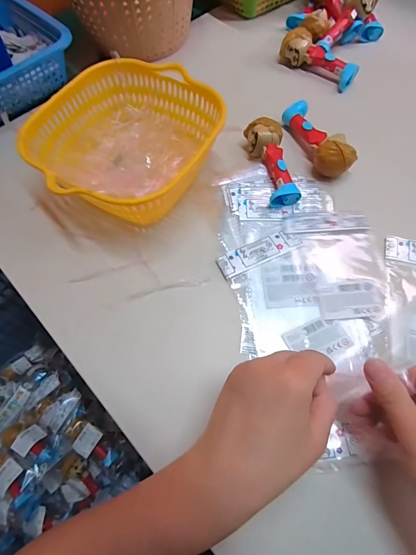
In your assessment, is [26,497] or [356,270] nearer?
[356,270]

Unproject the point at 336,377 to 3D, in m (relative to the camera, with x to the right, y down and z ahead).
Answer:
(0.119, 0.093, 0.290)

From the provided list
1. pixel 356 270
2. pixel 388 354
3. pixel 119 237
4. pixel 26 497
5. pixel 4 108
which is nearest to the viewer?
pixel 388 354

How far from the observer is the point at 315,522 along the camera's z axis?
25.5 centimetres

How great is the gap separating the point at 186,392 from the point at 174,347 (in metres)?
0.045

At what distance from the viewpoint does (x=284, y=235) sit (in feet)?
1.196

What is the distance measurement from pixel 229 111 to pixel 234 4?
0.585 feet

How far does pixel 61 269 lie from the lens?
1.159 feet

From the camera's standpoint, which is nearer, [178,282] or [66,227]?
[178,282]

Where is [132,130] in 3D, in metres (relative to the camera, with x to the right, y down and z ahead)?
(-0.101, -0.198, 0.422)

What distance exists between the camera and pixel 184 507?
0.198 metres

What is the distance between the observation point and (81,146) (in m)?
0.410

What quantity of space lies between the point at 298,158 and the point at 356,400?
0.986 ft

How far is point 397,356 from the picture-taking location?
30.9 centimetres

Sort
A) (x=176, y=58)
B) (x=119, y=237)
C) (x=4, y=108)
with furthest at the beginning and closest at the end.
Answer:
(x=176, y=58), (x=4, y=108), (x=119, y=237)

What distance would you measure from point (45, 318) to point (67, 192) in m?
0.132

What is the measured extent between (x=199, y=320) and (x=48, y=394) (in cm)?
64.0

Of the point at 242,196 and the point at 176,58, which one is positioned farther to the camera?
the point at 176,58

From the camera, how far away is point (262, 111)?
594 millimetres

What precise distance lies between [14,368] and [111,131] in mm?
766

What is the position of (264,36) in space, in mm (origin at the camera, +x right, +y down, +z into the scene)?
(103, -435, 567)

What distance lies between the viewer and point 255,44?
566 mm

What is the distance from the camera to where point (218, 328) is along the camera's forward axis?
325mm
